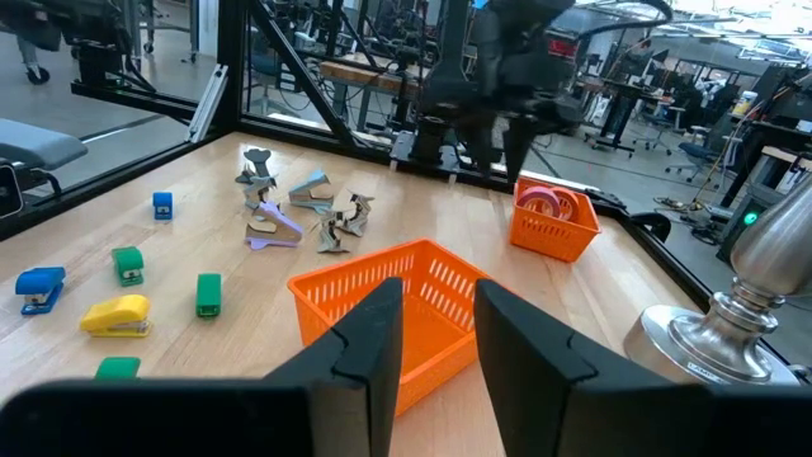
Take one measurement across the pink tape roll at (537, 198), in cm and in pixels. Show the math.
Real span: about 5.9 cm
Edges: (521, 193), (560, 205)
Span in the image = sqrt((560 - 521)^2 + (205 - 193)^2) = 41 px
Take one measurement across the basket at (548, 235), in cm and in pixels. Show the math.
Real span: about 10.4 cm
Edges: (514, 210), (597, 234)
Span in the image = sqrt((597 - 514)^2 + (234 - 210)^2) = 86 px
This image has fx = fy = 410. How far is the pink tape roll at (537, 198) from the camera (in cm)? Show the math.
Depth = focal length * real span / span in the image = 410 * 5.9 / 41 = 59.0 cm
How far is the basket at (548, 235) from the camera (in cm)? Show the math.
Depth = focal length * real span / span in the image = 410 * 10.4 / 86 = 49.6 cm
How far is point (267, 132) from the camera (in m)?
0.730
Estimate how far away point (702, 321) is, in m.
0.368
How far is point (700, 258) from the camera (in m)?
3.072
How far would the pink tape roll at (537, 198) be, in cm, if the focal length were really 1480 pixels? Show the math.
Depth = focal length * real span / span in the image = 1480 * 5.9 / 41 = 213.0 cm
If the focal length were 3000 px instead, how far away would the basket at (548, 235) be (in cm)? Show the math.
Depth = focal length * real span / span in the image = 3000 * 10.4 / 86 = 362.8 cm
